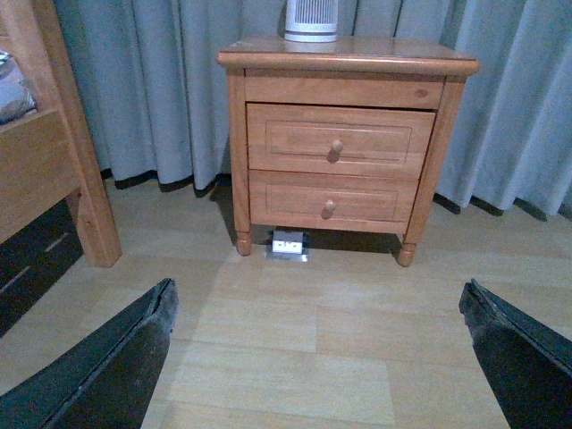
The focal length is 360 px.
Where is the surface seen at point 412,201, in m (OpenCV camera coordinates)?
(0.278, -0.040, 0.782)

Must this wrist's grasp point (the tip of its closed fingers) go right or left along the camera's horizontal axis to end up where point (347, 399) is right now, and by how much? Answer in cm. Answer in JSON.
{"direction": "right", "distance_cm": 9.6}

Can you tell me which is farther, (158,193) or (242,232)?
(158,193)

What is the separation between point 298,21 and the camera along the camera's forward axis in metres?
0.732

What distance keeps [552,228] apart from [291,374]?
935mm

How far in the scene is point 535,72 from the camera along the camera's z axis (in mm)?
884

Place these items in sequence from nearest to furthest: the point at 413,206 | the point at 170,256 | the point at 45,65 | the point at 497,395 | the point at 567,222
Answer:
the point at 497,395
the point at 45,65
the point at 413,206
the point at 170,256
the point at 567,222

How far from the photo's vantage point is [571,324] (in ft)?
2.473

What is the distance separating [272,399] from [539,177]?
99.8 centimetres

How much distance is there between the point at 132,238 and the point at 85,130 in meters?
0.383

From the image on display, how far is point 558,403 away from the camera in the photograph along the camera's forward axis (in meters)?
0.071

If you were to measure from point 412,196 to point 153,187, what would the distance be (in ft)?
2.934

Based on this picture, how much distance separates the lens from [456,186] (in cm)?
107.3

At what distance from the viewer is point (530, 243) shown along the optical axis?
998mm

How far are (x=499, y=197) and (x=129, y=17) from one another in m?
1.148

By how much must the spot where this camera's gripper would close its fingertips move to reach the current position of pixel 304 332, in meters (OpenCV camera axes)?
(0.029, 0.209, 0.624)

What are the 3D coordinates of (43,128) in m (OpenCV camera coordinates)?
(-0.437, -0.165, 0.638)

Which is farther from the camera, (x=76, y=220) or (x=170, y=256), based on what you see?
(x=170, y=256)

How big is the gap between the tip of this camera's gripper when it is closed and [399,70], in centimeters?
61.9

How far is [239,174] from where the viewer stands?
0.772 m

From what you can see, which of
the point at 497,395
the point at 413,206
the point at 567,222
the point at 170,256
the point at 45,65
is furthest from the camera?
the point at 567,222

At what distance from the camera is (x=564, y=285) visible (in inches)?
33.78

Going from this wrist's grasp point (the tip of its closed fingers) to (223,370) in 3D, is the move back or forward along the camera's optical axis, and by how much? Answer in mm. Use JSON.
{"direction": "forward", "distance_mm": 553}

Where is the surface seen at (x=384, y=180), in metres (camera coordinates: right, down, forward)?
(0.211, -0.082, 0.759)

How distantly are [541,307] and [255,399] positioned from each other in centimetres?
66.3

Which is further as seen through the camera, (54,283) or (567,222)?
(567,222)

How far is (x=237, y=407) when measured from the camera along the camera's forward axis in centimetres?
59.6
